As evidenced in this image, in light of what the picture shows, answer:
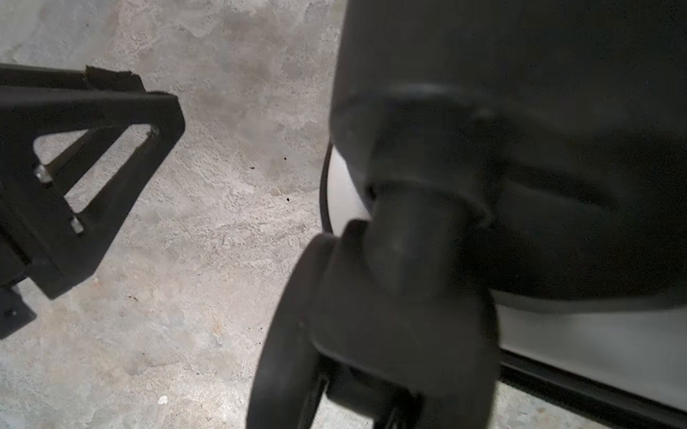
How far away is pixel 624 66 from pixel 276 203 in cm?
24.8

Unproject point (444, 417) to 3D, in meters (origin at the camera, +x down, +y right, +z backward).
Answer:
(0.034, 0.017, -0.062)

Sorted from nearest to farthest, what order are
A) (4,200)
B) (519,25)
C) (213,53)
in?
1. (519,25)
2. (4,200)
3. (213,53)

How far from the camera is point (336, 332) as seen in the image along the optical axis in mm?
63

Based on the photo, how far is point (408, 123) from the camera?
66 mm

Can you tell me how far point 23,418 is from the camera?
0.858 feet

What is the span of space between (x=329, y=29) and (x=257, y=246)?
0.175 metres

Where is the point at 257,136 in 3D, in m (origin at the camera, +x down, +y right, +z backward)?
(-0.059, -0.074, -0.298)

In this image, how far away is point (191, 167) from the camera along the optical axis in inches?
11.61

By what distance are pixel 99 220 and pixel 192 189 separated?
169 mm

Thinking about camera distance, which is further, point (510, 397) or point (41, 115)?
point (510, 397)

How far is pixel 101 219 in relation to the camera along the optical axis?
5.05 inches

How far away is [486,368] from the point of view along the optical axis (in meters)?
0.064

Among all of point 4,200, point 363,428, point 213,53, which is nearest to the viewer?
point 4,200

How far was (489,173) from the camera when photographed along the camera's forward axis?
67mm

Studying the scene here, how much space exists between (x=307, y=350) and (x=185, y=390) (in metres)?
0.258

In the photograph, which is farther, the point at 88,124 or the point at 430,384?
the point at 88,124

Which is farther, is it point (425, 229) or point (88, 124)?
point (88, 124)

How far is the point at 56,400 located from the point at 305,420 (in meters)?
0.334

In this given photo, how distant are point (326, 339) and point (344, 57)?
5.0cm

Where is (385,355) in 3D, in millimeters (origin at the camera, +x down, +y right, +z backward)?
(23, 7, -62)

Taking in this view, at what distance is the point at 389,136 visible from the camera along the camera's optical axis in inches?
2.71

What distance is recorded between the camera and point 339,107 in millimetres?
72
